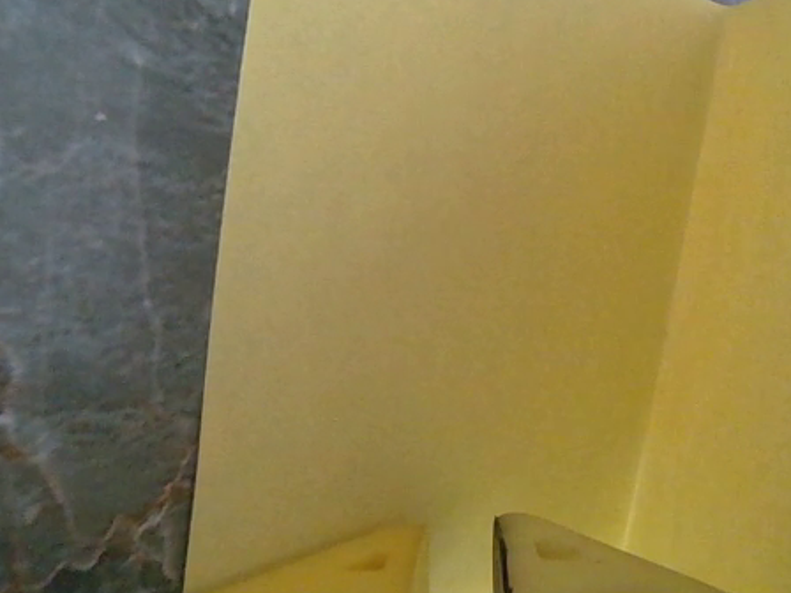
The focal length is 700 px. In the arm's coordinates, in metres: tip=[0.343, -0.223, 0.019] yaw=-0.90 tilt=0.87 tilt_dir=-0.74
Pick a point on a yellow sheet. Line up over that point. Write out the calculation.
Yellow sheet: pixel (459, 225)
Spot straight below the gripper: (428, 536)
Offset right in the image ≈ 0.009 m
Offset up in the image ≈ 0.043 m
Image right, in the arm's axes = (cos(yaw), sin(yaw)) = (cos(-0.90), sin(-0.90)) = (0.622, -0.783)
Image up, in the arm's axes = (-sin(yaw), cos(yaw)) = (0.783, 0.622)
Move = offset right · image right + offset up · image up = 0.009 · (0.622, -0.783) + 0.043 · (0.783, 0.622) = (0.039, 0.020) m
Target = tip + move = (0.343, -0.223) + (0.039, 0.020) = (0.382, -0.203) m
Distance to move = √(0.039² + 0.020²) = 0.044 m
Lined up before moving (within 0.02 m)? 0.044 ≥ 0.02, so no
